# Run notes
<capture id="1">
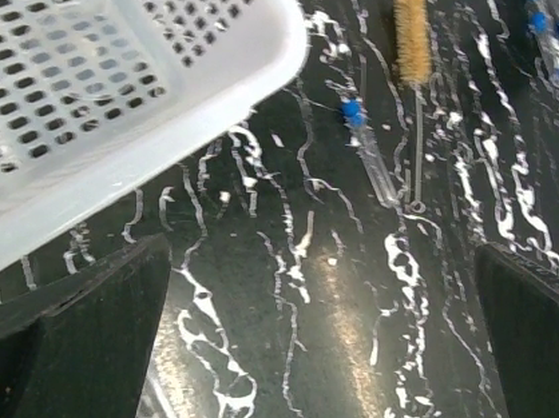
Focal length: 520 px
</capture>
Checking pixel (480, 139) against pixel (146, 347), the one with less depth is pixel (146, 347).
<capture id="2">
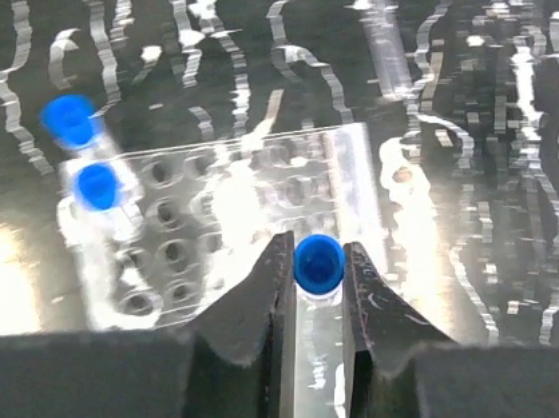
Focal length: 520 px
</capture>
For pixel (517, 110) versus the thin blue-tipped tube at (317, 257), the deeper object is pixel (517, 110).
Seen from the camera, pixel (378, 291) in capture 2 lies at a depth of 10.2 cm.
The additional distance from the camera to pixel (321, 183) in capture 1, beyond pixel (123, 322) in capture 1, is 26.6 cm.
